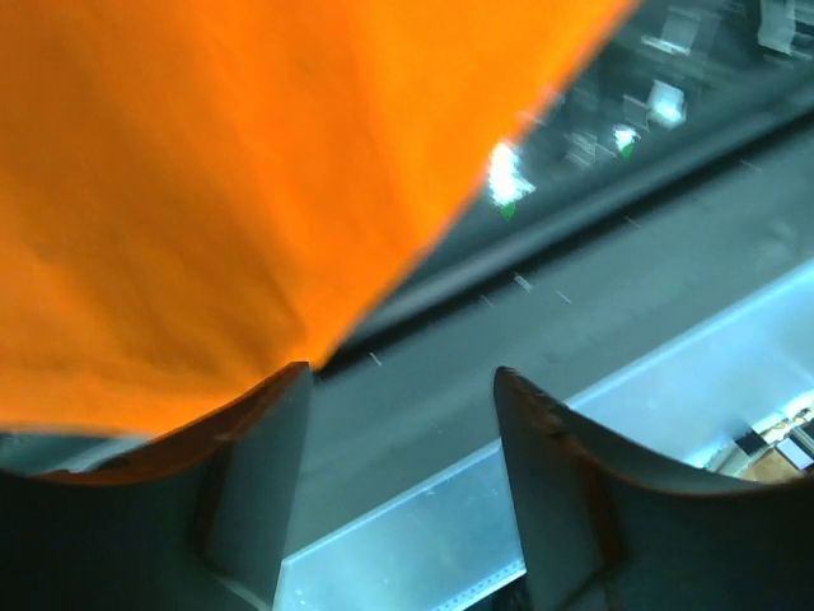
Prompt: Q: how far are the fingertips from the orange cloth seen at (227,172)? (Unit: millimetres) Number only.
Response: 74

